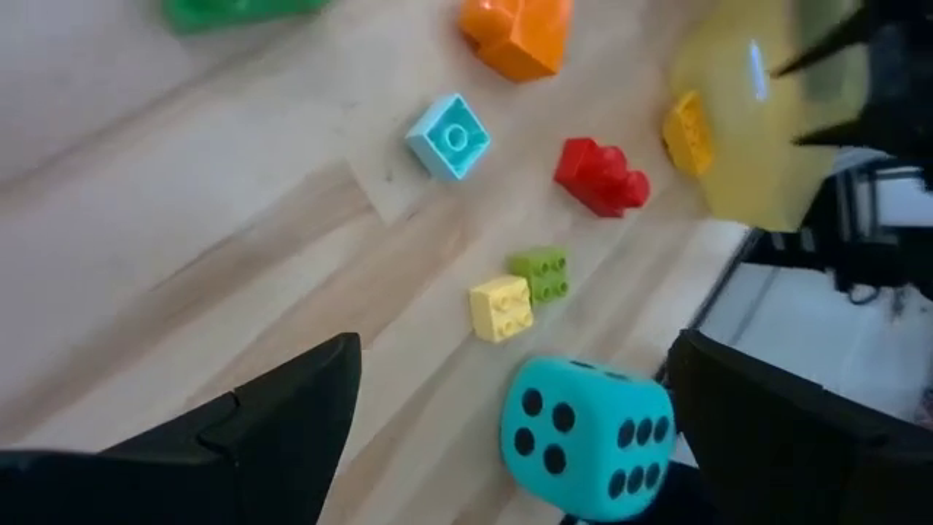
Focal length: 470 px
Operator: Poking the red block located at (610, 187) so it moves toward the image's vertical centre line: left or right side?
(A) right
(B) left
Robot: (A) right
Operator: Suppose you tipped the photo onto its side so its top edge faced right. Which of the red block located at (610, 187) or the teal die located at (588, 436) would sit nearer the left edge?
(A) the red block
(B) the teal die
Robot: (B) the teal die
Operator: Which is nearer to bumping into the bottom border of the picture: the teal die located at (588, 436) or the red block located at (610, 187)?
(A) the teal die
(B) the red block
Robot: (A) the teal die
